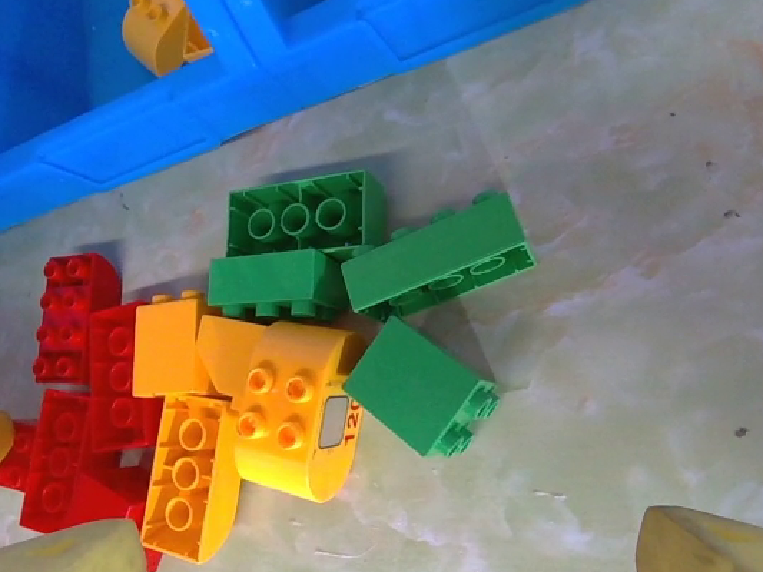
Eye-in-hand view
1. Imagine showing someone this image flipped left-to-right; which object would they see farther left, the green brick located at <297, 282> or the green lego located at <414, 386>?
the green lego
2. If the green lego located at <414, 386> and the green brick located at <297, 282> were accidentally swapped, on which side of the green brick located at <297, 282> would the green lego located at <414, 386> then be, right or left?
left
